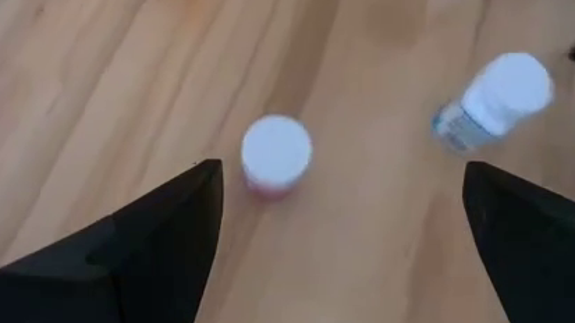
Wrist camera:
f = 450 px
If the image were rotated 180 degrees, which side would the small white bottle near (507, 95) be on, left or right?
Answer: Left.
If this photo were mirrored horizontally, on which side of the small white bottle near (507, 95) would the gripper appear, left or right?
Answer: Right.
